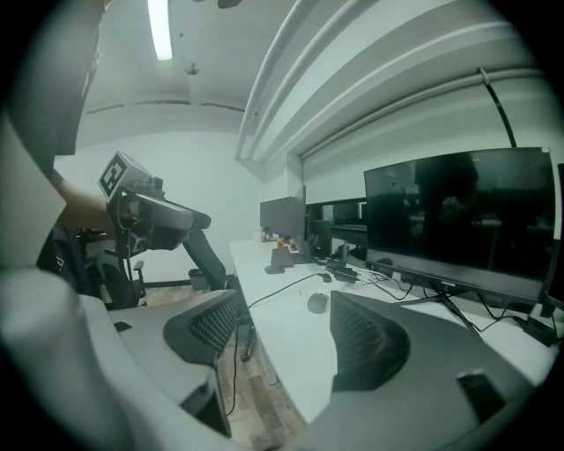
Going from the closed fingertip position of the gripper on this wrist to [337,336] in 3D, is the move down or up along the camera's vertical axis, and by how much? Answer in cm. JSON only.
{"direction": "down", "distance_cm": 2.1}

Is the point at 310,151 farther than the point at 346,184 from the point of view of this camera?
Yes

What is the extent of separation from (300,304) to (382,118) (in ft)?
3.963

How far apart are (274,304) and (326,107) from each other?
4.513 feet

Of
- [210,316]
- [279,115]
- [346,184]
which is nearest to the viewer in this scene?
[210,316]

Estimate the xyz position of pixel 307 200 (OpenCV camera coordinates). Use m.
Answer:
(0.286, -0.324, 1.541)

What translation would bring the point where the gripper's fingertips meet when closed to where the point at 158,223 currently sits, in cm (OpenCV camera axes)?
(-15.4, -5.9, 2.9)

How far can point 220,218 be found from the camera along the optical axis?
1.940 meters

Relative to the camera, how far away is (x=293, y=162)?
152.3 cm

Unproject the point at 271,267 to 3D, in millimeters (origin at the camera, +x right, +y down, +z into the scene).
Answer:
(-60, 216, 709)

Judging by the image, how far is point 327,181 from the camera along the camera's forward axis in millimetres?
1214

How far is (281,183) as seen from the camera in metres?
1.652

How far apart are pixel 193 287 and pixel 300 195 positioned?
80.76 inches

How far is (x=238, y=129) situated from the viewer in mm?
1977

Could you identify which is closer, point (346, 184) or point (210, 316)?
point (210, 316)

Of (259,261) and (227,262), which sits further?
(227,262)

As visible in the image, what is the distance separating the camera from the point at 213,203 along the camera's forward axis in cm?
188.7

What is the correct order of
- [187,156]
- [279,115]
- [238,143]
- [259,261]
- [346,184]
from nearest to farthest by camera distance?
[259,261] < [346,184] < [279,115] < [238,143] < [187,156]

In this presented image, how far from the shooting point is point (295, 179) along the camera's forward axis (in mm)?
1547

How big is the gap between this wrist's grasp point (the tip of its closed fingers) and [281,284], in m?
0.502

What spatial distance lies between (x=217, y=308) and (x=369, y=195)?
0.547 metres

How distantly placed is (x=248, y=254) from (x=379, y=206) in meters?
0.954

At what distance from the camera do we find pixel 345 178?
1.017 meters

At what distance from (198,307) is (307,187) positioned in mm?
1583

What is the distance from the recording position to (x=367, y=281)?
510mm

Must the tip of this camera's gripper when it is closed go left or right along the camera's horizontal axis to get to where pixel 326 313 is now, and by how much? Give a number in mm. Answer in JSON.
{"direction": "right", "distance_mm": 142}

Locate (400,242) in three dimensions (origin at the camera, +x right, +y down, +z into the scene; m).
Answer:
(0.387, 0.049, 0.354)
